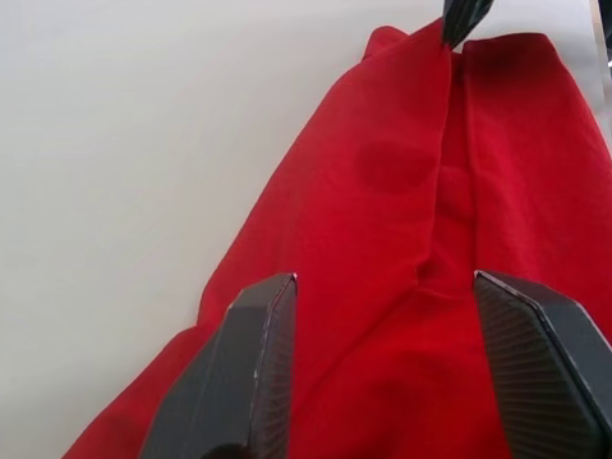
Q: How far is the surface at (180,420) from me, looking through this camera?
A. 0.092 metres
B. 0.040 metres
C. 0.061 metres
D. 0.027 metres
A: C.
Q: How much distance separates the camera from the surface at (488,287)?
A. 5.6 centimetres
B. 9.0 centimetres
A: B.
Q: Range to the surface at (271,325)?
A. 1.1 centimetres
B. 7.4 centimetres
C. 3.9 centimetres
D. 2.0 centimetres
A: B.
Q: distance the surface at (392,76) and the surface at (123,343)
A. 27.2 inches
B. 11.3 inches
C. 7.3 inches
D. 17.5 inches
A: C.
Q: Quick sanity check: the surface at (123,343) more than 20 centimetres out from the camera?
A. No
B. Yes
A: A.
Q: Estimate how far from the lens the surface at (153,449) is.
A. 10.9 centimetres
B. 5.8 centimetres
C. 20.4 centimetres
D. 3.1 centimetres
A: B.
